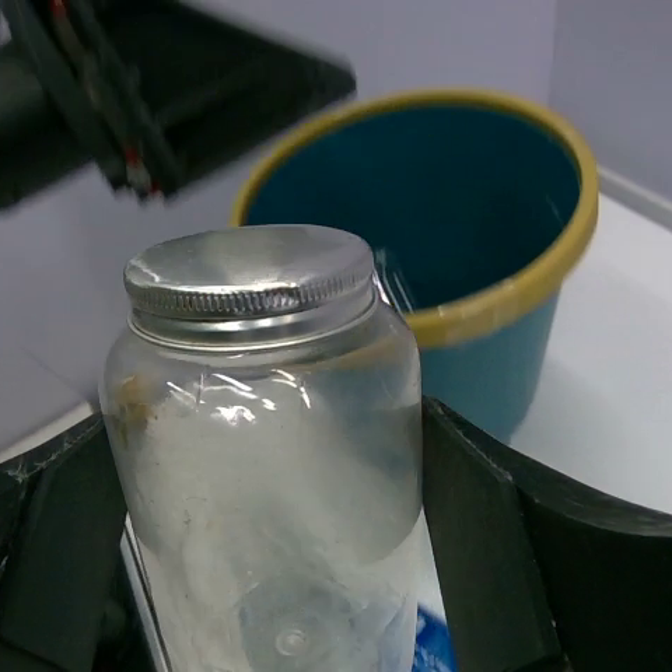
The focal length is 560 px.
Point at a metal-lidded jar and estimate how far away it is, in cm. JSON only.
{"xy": [261, 385], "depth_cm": 9.8}
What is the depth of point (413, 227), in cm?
53.6
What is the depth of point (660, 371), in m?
0.54
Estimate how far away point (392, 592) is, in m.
0.13
